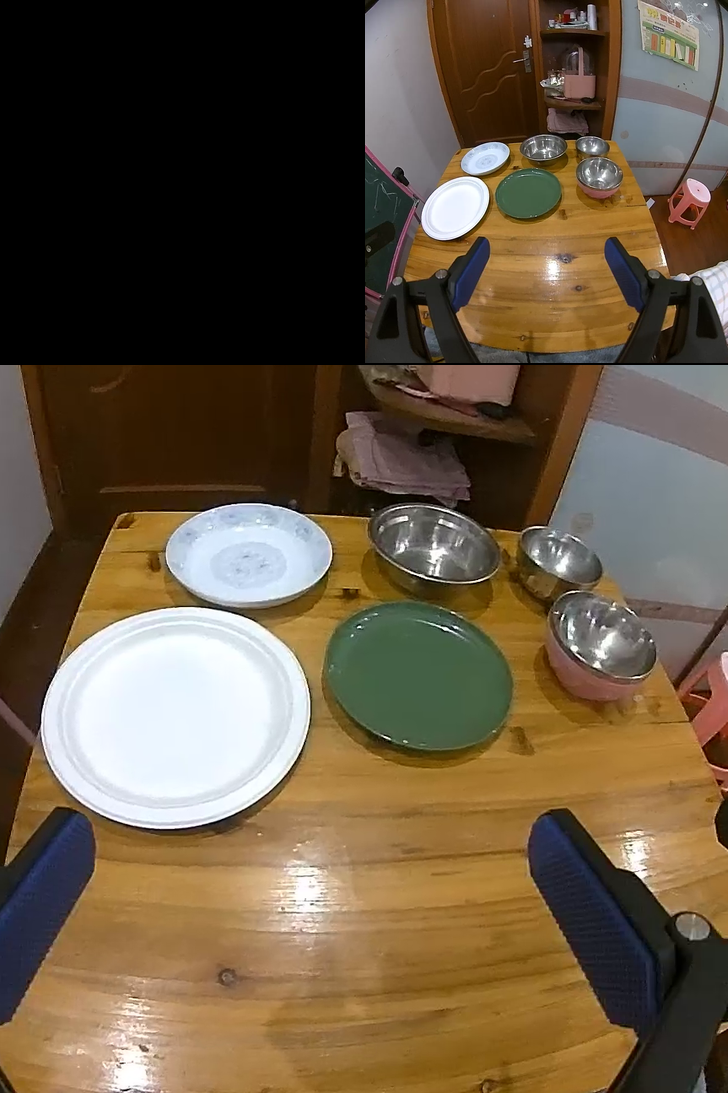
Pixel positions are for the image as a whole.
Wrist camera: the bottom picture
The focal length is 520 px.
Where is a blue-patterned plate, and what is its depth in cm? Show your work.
Position in the image: (249, 555)
Opposite edges: (163, 556), (332, 556)
Size in pixels = 332 - 163 = 169 px
True size: about 18.2 cm
Distance from the camera = focal length * true size / size in pixels = 520 * 18.2 / 169 = 56.0 cm
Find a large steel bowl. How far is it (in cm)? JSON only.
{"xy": [433, 548], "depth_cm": 59.4}
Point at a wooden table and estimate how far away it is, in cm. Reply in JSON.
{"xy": [353, 947], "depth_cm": 31.7}
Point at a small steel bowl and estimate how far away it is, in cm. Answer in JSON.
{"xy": [559, 561], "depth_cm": 57.1}
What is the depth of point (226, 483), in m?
1.555
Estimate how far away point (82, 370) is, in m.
1.216
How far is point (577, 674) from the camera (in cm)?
43.6
